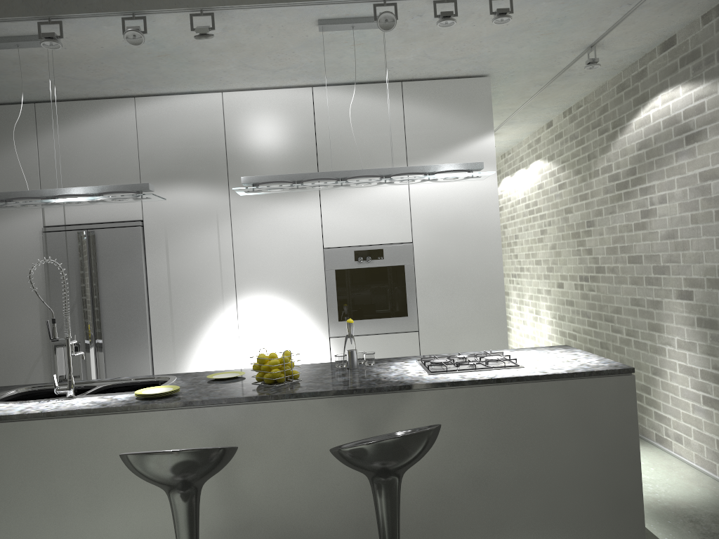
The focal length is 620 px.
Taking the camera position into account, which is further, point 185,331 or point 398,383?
point 185,331

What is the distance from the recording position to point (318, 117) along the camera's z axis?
4851 millimetres

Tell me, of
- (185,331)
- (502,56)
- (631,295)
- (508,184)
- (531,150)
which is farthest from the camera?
(508,184)

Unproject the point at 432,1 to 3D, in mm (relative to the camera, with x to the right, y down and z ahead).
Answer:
(403, -1489, 3452)

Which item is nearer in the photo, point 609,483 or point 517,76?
point 609,483

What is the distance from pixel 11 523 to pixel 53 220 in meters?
2.55

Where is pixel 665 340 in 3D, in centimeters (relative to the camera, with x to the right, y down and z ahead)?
(228, 53, 464)

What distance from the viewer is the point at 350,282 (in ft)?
15.9

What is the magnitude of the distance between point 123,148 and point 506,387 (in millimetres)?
3450

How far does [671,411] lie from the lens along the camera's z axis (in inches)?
182

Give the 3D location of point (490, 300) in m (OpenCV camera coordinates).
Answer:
(1.03, 0.25, 4.90)

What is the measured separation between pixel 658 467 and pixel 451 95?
313 cm

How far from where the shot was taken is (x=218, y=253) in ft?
15.8

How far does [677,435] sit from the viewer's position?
457 centimetres

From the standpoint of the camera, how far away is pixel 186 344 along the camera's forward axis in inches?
190

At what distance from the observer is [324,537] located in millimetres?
2959

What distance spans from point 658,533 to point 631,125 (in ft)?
10.0

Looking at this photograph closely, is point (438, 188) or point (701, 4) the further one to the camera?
point (438, 188)

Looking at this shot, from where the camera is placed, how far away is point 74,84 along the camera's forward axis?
4460 mm

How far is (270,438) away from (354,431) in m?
0.40

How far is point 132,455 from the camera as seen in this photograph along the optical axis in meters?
2.32

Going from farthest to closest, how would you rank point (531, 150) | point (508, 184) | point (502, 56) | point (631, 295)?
point (508, 184) > point (531, 150) > point (631, 295) > point (502, 56)

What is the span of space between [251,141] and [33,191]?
1.73 m
